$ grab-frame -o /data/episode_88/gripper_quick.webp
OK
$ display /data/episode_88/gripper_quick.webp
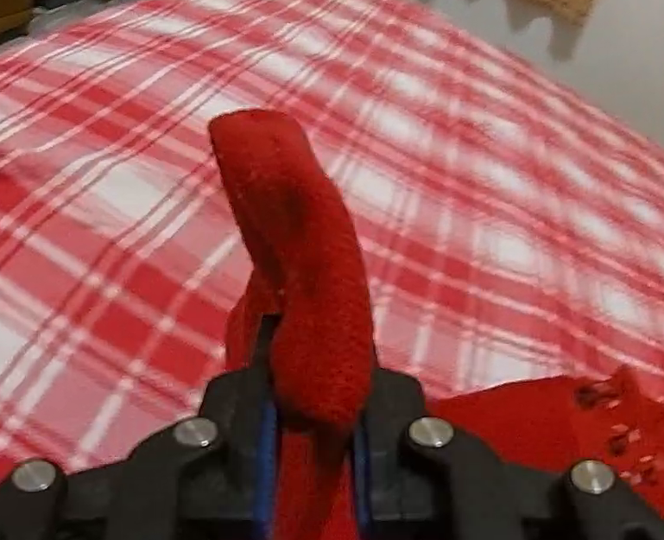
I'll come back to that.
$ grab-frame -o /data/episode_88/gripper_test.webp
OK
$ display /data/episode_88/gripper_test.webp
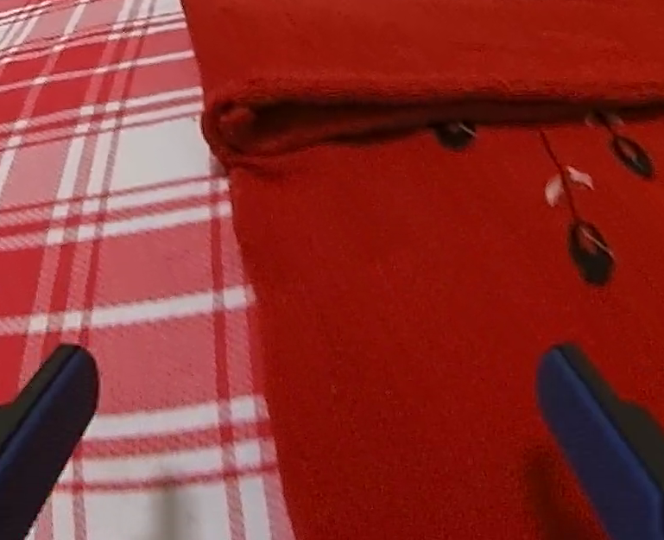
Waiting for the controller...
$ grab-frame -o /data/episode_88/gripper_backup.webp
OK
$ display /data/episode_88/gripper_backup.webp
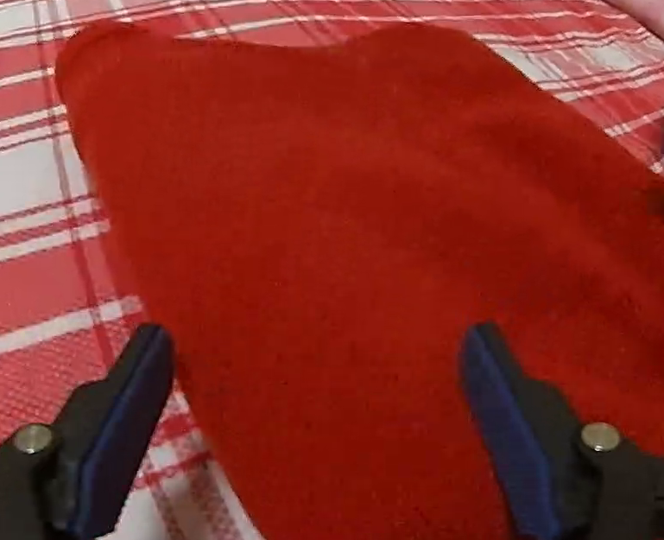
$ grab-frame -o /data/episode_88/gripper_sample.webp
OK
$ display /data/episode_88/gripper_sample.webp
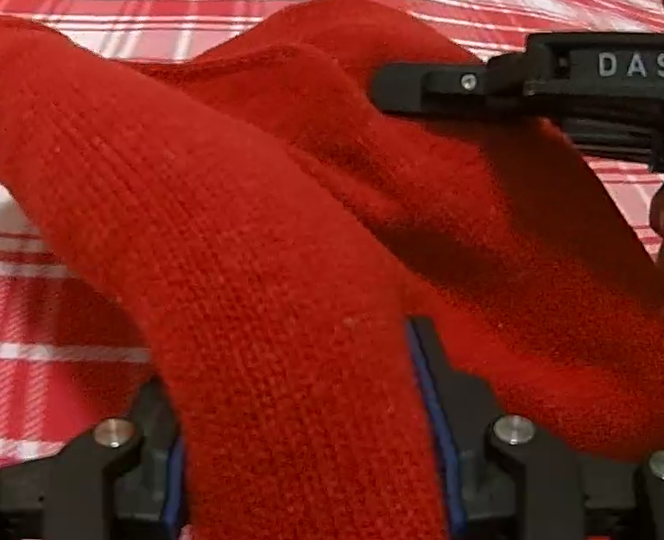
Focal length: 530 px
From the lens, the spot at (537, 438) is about 7.9cm away.
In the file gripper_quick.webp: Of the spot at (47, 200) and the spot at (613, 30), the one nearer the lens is the spot at (47, 200).
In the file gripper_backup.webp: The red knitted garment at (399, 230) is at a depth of 15.0cm.
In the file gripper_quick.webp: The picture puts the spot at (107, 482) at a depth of 7.1cm.
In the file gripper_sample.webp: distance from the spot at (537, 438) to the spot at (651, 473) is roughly 2.1cm
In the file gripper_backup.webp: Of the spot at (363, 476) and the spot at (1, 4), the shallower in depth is the spot at (363, 476).
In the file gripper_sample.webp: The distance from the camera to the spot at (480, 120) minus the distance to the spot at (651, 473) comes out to 8.5cm.
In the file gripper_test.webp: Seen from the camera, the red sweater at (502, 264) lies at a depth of 17.2cm.
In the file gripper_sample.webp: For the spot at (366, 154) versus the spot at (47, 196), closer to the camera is the spot at (47, 196).
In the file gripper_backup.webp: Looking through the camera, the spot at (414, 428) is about 11.3cm away.
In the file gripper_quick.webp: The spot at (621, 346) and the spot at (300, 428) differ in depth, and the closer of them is the spot at (300, 428).
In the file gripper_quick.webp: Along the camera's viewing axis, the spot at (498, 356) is 41.3cm out.
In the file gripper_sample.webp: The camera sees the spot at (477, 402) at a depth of 9.0cm.
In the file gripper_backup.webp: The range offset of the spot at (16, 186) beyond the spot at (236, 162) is 2.5cm.
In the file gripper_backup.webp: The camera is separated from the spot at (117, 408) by 8.6cm.
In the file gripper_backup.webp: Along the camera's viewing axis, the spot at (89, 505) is 6.8cm out.
